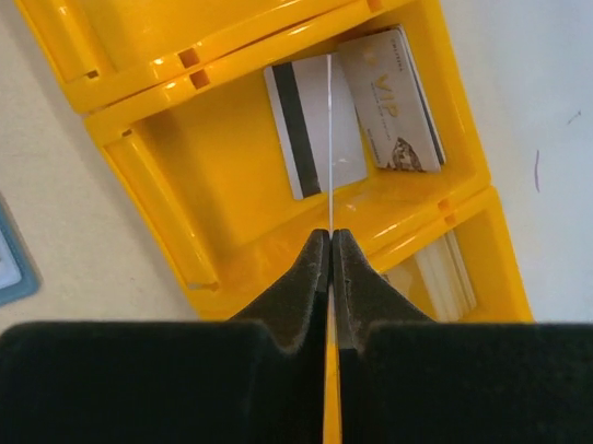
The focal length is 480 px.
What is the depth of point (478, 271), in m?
0.313
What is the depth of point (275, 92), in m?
0.288
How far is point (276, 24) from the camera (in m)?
0.207
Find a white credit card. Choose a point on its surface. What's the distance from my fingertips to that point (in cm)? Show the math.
Where the fingertips would meet: pixel (330, 238), depth ≈ 15.0 cm
White credit card: pixel (393, 111), depth ≈ 28.3 cm
Forward = object depth − fingertip depth = 28.3 − 15.0 = 13.3 cm
Right of the fingertips ≈ 3.6 cm
Down from the fingertips ≈ -6.2 cm
Straight-line distance = √(forward² + right² + down²) = √(13.3² + 3.6² + (-6.2)²) = 15.1 cm
